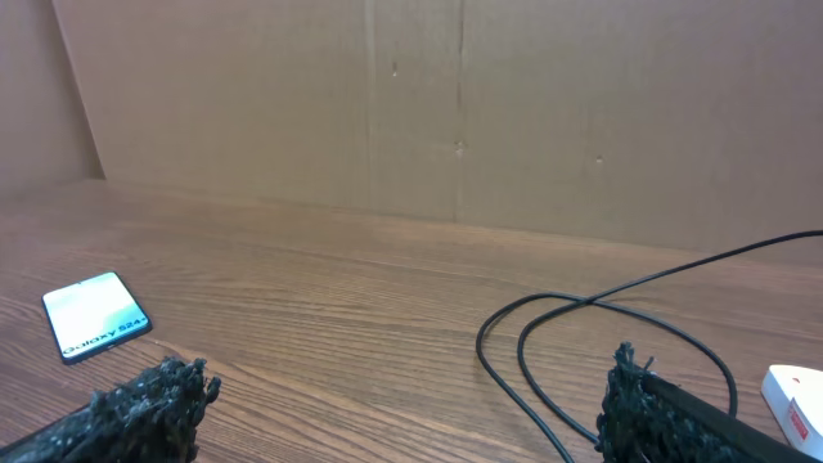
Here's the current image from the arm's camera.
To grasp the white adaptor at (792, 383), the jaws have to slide right.
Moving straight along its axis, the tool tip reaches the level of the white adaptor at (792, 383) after 6.4 in.
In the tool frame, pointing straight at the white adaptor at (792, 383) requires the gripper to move down.
